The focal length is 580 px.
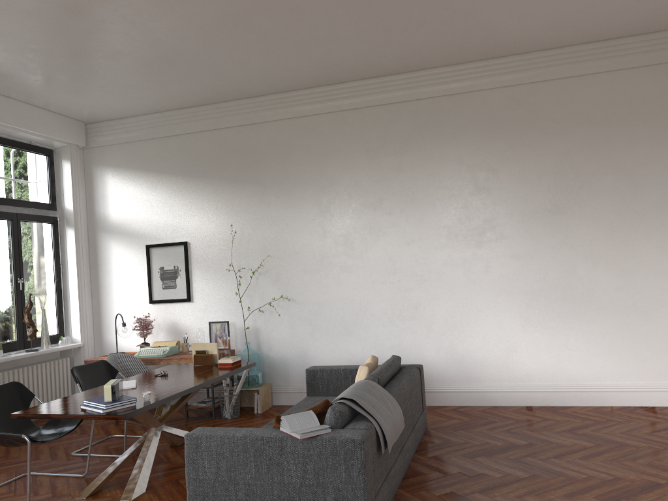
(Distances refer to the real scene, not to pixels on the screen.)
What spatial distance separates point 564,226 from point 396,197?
6.36 ft

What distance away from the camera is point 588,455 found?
481cm

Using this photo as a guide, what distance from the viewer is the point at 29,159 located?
7.71 meters

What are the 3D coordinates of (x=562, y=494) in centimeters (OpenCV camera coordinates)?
(160, 162, 404)

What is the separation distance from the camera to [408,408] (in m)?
5.01

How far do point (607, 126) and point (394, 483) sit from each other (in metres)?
4.53

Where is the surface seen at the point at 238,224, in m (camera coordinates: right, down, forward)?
(-1.26, -0.51, 7.60)

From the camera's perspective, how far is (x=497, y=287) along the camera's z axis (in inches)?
263

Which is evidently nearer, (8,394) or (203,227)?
(8,394)

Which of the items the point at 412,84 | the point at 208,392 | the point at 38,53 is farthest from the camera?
the point at 208,392

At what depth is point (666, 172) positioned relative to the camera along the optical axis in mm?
6172

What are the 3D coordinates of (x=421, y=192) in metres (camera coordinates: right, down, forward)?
(1.05, -0.85, 6.92)

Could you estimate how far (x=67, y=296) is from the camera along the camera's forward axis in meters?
8.09

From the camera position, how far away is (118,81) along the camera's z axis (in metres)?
6.61

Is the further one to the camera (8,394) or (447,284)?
(447,284)

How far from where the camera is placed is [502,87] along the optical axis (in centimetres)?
665

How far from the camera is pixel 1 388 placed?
16.5ft

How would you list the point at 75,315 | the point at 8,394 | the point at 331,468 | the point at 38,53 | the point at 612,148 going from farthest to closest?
the point at 75,315 → the point at 612,148 → the point at 38,53 → the point at 8,394 → the point at 331,468

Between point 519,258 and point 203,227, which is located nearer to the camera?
point 519,258

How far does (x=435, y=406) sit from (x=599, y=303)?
217 cm

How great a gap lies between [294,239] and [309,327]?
114cm

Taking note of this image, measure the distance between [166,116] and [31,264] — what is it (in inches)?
104

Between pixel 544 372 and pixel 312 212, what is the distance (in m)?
3.33
